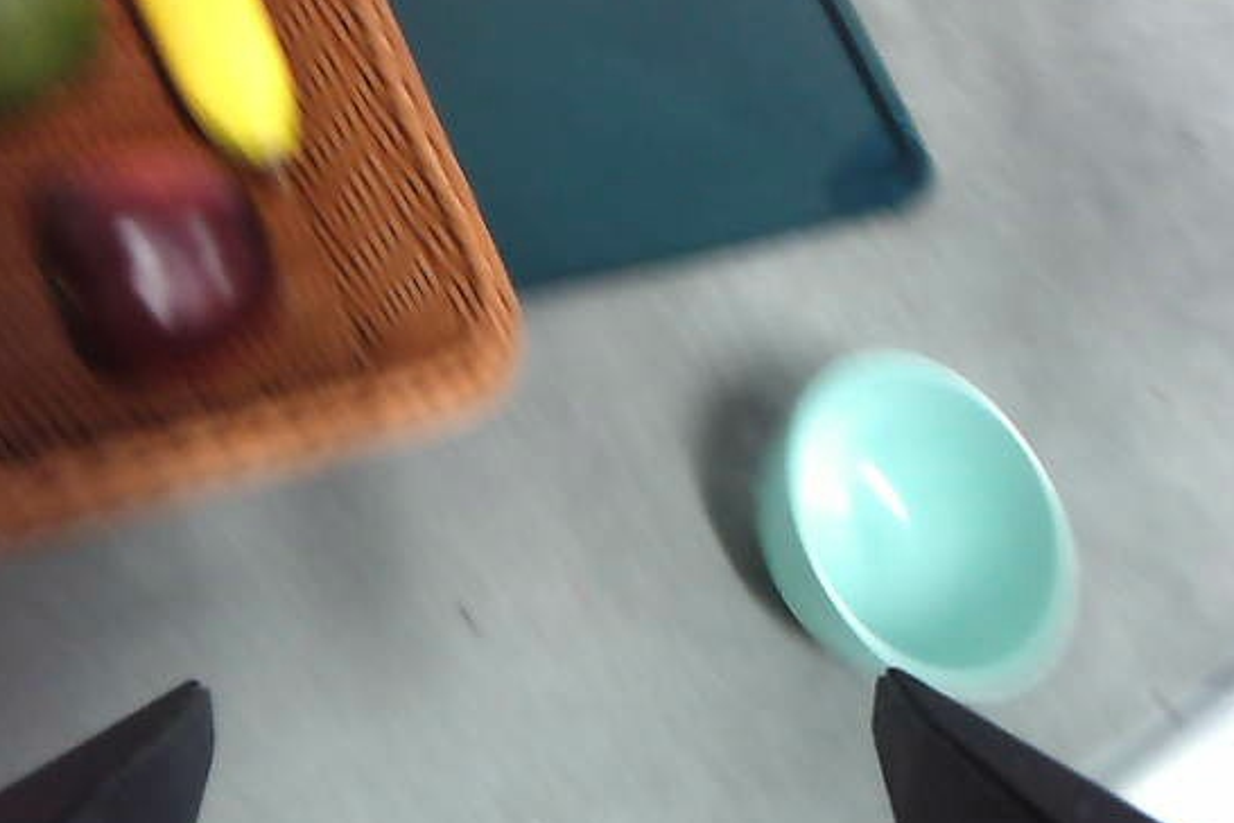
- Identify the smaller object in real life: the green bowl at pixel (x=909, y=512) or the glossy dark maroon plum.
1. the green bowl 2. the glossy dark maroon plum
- 2. the glossy dark maroon plum
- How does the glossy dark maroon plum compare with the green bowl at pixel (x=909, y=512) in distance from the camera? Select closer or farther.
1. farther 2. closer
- 2. closer
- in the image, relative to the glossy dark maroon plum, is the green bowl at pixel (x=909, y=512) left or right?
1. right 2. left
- 1. right
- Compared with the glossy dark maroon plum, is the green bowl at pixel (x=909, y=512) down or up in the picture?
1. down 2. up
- 1. down
